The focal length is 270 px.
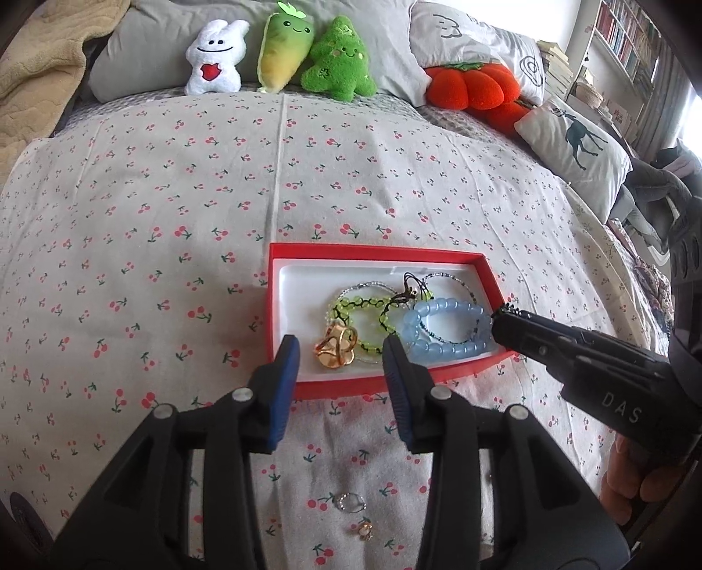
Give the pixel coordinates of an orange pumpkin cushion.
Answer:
(474,88)

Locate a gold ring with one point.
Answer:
(335, 348)

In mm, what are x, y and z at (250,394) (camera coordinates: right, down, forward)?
(-28, 37, 75)

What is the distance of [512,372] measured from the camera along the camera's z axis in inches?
8.14

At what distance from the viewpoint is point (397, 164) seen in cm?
33.4

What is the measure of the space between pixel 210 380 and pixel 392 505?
0.491 feet

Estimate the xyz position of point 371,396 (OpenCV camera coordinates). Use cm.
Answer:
(2.3, 8.7, 18.1)

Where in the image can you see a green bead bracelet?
[355, 304]

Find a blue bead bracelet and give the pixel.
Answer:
(443, 350)

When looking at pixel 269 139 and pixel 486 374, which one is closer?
pixel 486 374

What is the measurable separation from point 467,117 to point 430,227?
2.006 ft

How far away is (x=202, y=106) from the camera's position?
0.290m

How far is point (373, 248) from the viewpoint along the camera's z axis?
18.8 cm

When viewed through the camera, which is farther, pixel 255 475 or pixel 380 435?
pixel 380 435

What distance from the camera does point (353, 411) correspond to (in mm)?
171

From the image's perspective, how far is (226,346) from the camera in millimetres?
174

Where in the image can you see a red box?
(377, 253)

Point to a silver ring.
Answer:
(351, 501)

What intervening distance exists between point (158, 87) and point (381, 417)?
28.69 inches

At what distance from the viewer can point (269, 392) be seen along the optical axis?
0.078m

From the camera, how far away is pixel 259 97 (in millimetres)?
339

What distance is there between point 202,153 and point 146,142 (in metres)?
0.094

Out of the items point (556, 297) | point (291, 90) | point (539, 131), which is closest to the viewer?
point (556, 297)
